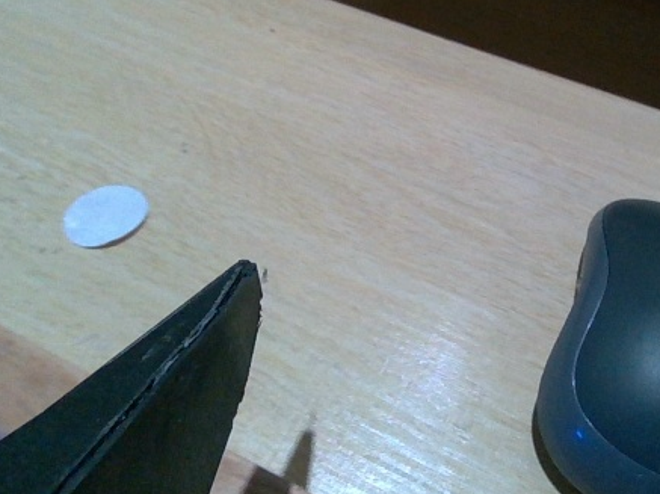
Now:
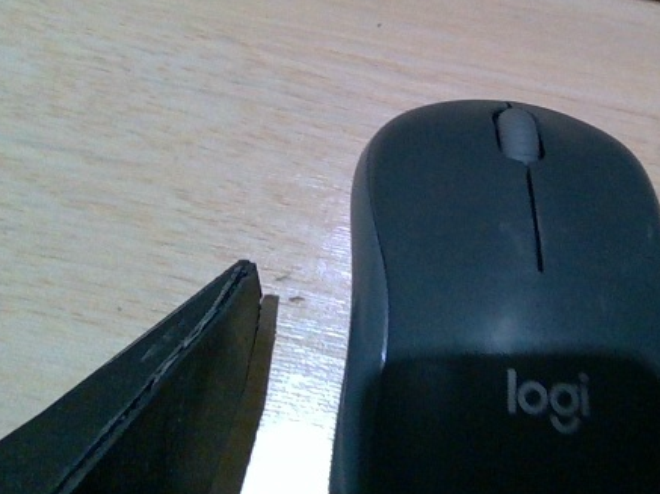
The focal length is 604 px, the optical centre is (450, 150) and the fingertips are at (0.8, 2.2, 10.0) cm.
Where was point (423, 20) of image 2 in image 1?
[657, 152]
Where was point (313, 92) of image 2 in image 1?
[586, 186]
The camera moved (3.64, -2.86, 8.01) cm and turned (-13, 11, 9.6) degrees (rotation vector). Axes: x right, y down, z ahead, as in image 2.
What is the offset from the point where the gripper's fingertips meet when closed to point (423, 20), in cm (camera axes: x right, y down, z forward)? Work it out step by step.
Same point in image 1: (657, 152)
Lens distortion: small
Corrected for the turn = (657, 152) rotated by (13, -11, -9.6) degrees = (524, -9)
Disparity in x = 524 − 423 = 101 px
Pixels from centre = 524 − 450 = 74 px
Depth = (focal length × move right − pixels from centre × move ahead) / disparity = (604 × 3.64 − 74 × 8.01) / 101 = (2198.56 − 592.74) / 101 = 1605.82 / 101 = 15.9 cm
Right of the camera = (x − centre x) × depth / focal length = (423 − 450) × 15.9 / 604 = -0.7 cm
Down from the camera = (y − centre y) × depth / focal length = (20 − 150) × 15.9 / 604 = -3.4 cm
From the fingertips = (right, down, depth) − fingertips = (-0.7, -3.4, 15.9) − (0.8, 2.2, 10.0) = (-1.5, -5.6, 5.9) cm
Between the fingers? no
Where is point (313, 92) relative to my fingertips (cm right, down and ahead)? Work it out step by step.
Same point in image 1: (586, 186)
Lens distortion: small
Corrected for the turn = (586, 186) rotated by (13, -11, -9.6) degrees = (462, 36)
Disparity in x = 462 − 313 = 149 px
Pixels from centre = 462 − 450 = 12 px
Depth = (focal length × move right − pixels from centre × move ahead) / disparity = (604 × 3.64 − 12 × 8.01) / 149 = (2198.56 − 96.12) / 149 = 2102.44 / 149 = 14.1 cm
Right of the camera = (x − centre x) × depth / focal length = (313 − 450) × 14.1 / 604 = -3.2 cm
Down from the camera = (y − centre y) × depth / focal length = (92 − 150) × 14.1 / 604 = -1.4 cm
From the fingertips = (right, down, depth) − fingertips = (-3.2, -1.4, 14.1) − (0.8, 2.2, 10.0) = (-4.0, -3.6, 4.1) cm
Between the fingers? no
